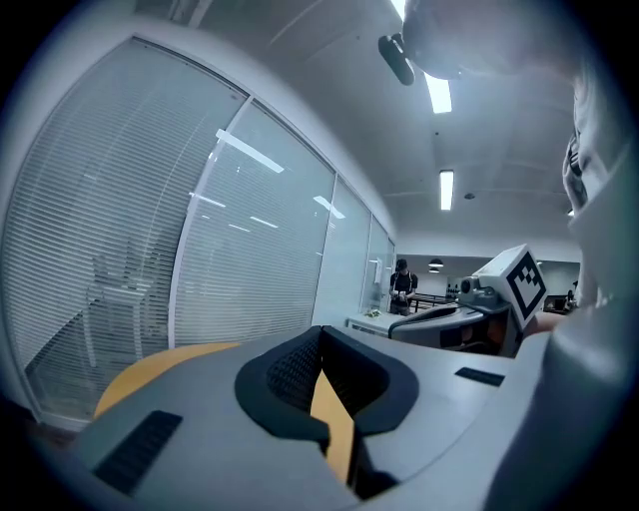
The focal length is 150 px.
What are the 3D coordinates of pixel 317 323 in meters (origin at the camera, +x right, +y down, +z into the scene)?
(-0.034, 0.715, 1.503)

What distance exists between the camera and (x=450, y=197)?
2.17 m

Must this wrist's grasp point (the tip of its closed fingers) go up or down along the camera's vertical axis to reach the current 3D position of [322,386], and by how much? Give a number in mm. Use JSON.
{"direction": "down", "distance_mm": 559}

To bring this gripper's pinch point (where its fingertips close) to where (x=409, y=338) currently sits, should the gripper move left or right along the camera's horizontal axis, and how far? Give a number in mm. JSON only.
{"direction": "right", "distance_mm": 91}

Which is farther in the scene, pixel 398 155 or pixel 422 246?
pixel 422 246

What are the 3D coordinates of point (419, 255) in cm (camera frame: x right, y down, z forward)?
(278.6, -2.7, 377.9)

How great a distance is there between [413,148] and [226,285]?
11.303ft

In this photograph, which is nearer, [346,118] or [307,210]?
[307,210]

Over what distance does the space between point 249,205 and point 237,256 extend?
1.140 feet

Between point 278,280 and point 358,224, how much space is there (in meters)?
1.52

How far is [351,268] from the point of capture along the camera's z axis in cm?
204.0

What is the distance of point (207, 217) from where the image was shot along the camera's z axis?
2.355 feet

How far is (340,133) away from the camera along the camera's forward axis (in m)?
1.74

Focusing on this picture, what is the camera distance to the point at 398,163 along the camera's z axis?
2613mm

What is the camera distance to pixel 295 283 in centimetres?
125.8

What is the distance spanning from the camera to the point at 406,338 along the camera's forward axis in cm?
14.2

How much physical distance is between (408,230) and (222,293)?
4589 millimetres

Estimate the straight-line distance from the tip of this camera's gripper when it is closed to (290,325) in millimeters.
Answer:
1270

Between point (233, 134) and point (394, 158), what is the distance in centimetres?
295.3

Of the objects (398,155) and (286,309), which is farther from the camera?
(398,155)

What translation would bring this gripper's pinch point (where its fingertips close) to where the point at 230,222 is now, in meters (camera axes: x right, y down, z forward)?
(-0.554, -0.260, 0.714)

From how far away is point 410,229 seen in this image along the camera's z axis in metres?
3.96

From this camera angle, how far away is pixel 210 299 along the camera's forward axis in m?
0.75

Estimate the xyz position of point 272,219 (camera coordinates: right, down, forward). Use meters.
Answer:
(-0.350, -0.269, 1.052)

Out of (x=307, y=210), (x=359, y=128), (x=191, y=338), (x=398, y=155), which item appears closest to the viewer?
(x=191, y=338)

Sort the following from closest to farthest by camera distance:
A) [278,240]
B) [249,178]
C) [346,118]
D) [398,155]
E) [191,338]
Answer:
[191,338] → [249,178] → [278,240] → [346,118] → [398,155]

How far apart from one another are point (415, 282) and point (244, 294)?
2.90m
